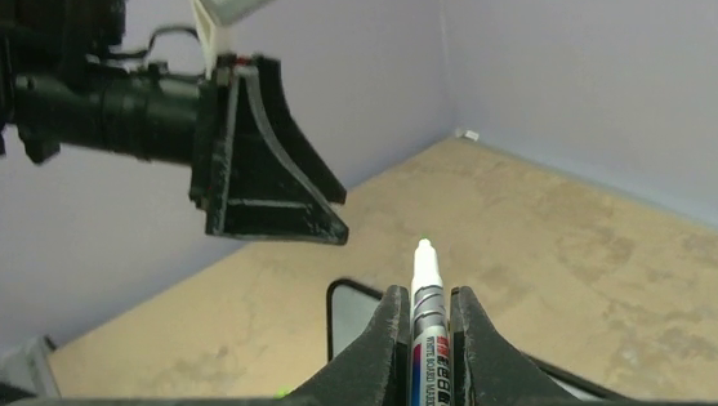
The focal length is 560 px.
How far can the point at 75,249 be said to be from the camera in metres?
0.760

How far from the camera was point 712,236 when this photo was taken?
0.638 metres

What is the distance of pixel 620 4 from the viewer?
26.44 inches

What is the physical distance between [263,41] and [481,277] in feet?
1.434

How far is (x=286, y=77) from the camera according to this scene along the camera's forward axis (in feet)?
2.760

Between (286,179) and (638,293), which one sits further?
(638,293)

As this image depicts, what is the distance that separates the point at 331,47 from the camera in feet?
2.837

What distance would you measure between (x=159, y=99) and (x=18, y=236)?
1.572 feet

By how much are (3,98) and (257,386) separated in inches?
15.08

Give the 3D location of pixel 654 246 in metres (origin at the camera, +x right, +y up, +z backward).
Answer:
(0.363, -0.053, -0.645)

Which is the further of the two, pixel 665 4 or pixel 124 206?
pixel 124 206

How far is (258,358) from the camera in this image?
653 millimetres

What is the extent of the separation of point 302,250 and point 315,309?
0.450 feet

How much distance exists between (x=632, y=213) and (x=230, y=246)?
58.0 centimetres

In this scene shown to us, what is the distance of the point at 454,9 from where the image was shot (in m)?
0.930

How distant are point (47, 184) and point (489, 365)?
2.417 feet

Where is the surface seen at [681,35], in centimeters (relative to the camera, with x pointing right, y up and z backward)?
(37.8, 19.9, -62.2)

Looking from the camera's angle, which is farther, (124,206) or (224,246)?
(224,246)

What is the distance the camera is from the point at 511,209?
784mm

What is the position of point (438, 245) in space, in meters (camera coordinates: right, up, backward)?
(0.109, -0.058, -0.751)

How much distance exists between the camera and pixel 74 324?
791 mm

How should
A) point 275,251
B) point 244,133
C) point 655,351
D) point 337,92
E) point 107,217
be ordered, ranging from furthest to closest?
point 337,92 > point 275,251 > point 107,217 > point 655,351 > point 244,133

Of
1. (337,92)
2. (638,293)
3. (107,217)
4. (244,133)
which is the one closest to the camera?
(244,133)
